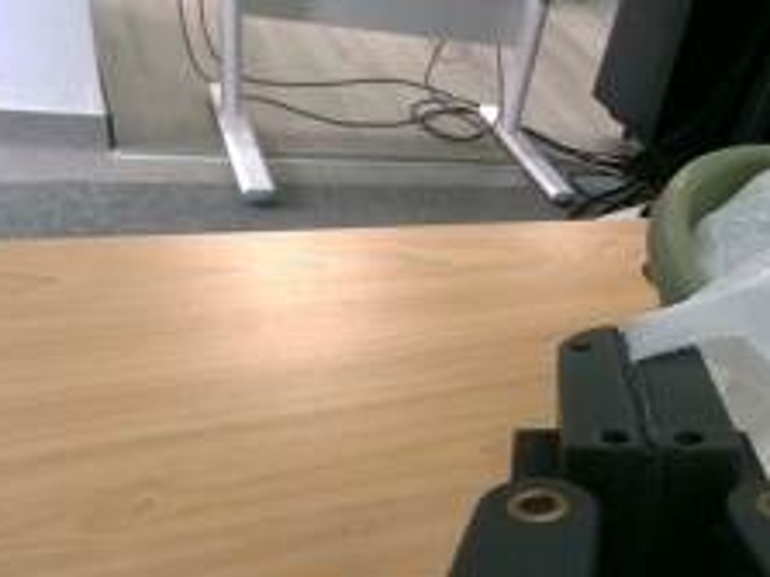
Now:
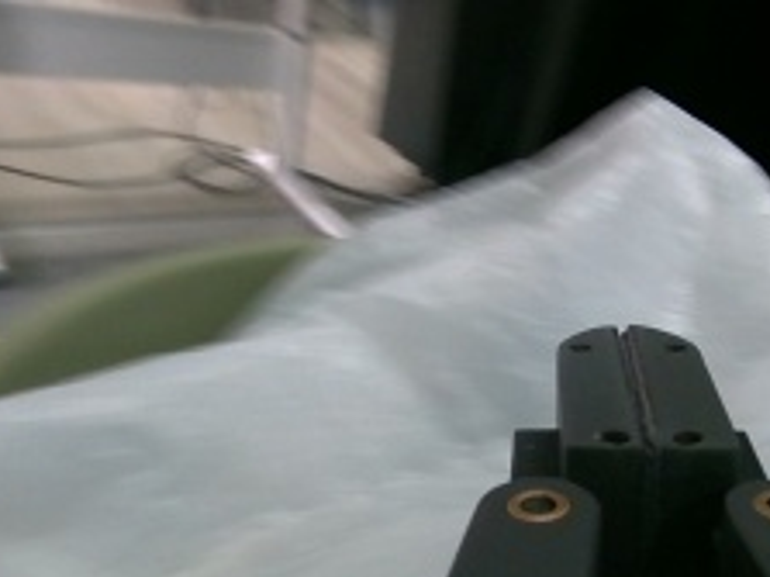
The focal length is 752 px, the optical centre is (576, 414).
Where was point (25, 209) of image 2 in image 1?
[292, 140]
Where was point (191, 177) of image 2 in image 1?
[425, 124]
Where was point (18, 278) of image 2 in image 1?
[283, 199]
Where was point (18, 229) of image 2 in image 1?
[285, 158]
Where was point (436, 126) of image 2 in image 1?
[654, 94]
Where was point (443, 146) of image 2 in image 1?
[658, 115]
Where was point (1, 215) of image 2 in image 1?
[273, 145]
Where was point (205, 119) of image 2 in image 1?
[439, 70]
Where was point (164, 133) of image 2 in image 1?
[404, 81]
